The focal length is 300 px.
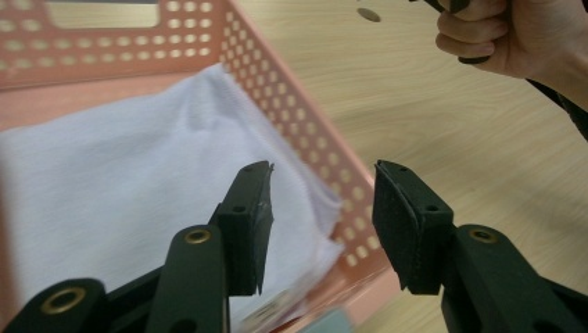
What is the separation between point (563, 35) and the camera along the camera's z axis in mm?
209

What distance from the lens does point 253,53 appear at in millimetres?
269

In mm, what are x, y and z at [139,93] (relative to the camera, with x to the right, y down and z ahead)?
(-145, -69, 283)

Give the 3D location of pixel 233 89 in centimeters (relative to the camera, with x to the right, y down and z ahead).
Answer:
(-5.2, -6.8, 26.6)

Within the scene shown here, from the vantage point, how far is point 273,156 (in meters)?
0.23

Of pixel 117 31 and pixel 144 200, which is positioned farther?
pixel 117 31

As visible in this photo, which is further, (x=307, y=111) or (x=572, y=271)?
(x=572, y=271)

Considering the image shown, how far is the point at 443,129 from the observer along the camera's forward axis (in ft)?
1.31

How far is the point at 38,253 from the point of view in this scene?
0.560ft

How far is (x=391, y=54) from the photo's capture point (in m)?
0.49

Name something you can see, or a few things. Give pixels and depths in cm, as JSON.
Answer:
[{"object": "cloth", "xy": [104, 188], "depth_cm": 19.9}]

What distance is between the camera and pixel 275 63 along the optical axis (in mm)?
246

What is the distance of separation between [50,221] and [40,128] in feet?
0.23

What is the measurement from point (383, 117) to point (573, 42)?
7.39 inches

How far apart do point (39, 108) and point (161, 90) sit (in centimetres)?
9.7

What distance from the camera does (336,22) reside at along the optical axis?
0.50 metres

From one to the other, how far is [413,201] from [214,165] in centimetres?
17.5

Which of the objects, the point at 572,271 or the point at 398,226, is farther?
the point at 572,271
